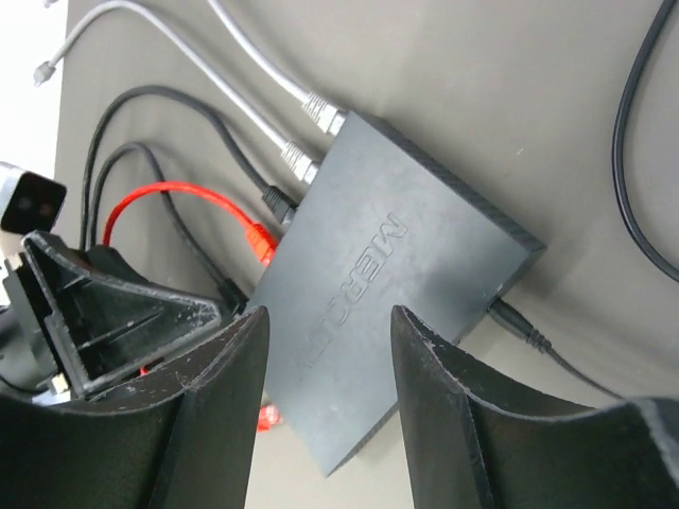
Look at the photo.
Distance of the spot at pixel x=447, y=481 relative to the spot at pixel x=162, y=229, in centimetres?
Around 31.7 centimetres.
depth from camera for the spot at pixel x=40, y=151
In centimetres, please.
The depth is 51.2 centimetres.
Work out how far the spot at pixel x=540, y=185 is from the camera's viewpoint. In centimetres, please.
The depth is 16.0 centimetres.
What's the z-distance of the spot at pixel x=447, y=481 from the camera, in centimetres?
Close to 7.6 centimetres.
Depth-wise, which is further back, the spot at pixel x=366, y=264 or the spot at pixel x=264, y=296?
My answer is the spot at pixel x=264, y=296.
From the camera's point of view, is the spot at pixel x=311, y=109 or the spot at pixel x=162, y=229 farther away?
The spot at pixel x=162, y=229 is further away.
